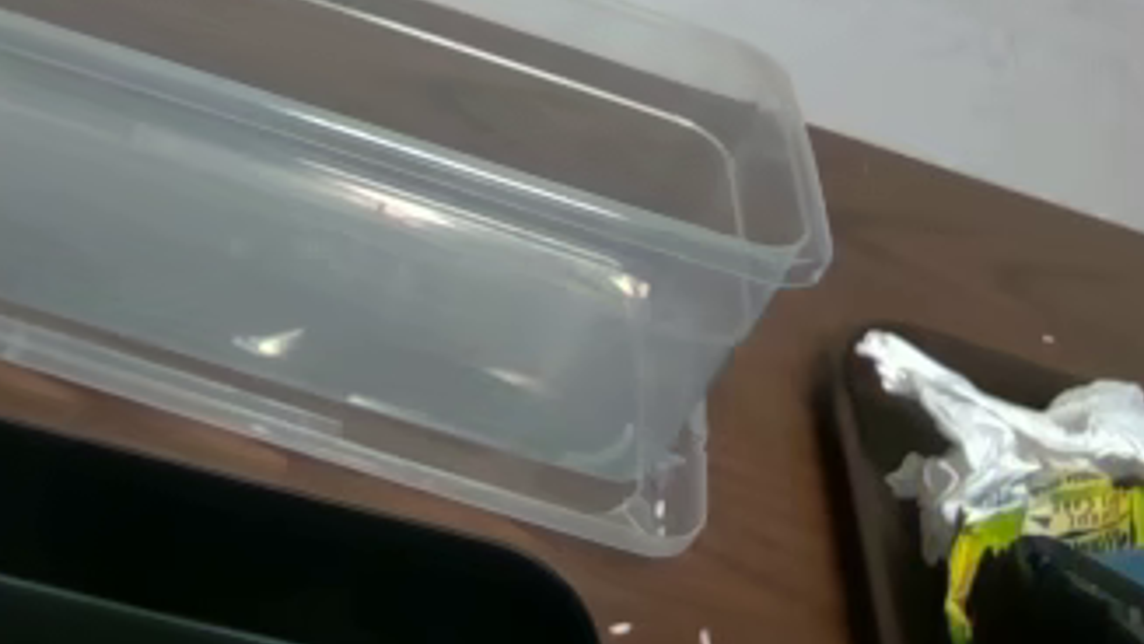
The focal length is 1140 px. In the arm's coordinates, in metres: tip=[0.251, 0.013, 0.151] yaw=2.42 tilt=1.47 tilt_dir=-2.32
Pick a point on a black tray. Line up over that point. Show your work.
Black tray: at (211, 579)
Going straight down, the gripper lands: below the picture
Gap right in the picture ≈ -0.017 m
Gap up in the picture ≈ 0.112 m
Picture right, in the arm's axes = (cos(yaw), sin(yaw)) = (cos(2.42), sin(2.42)) = (-0.751, 0.661)
Picture up, in the arm's axes = (-sin(yaw), cos(yaw)) = (-0.661, -0.751)
Move = gap right × picture right + gap up × picture up = -0.017 × (-0.751, 0.661) + 0.112 × (-0.661, -0.751) = (-0.061, -0.095) m
Goal = tip + move = (0.251, 0.013) + (-0.061, -0.095) = (0.190, -0.082) m
Distance to move = √((-0.061)² + (-0.095)²) = 0.113 m
Lined up before the move (within 0.02 m)? 0.113 ≥ 0.02, so no
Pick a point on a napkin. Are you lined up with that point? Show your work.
Napkin: at (1019, 421)
Going straight down, the gripper lands: below the picture
Gap right in the picture ≈ 0.218 m
Gap up in the picture ≈ 0.205 m
Picture right, in the arm's axes = (cos(yaw), sin(yaw)) = (cos(2.42), sin(2.42)) = (-0.751, 0.661)
Picture up, in the arm's axes = (-sin(yaw), cos(yaw)) = (-0.661, -0.751)
Move = gap right × picture right + gap up × picture up = 0.218 × (-0.751, 0.661) + 0.205 × (-0.661, -0.751) = (-0.299, -0.010) m
Goal = tip + move = (0.251, 0.013) + (-0.299, -0.010) = (-0.048, 0.003) m
Distance to move = √((-0.299)² + (-0.010)²) = 0.299 m
Lined up (within 0.02 m)? 0.299 ≥ 0.02, so no
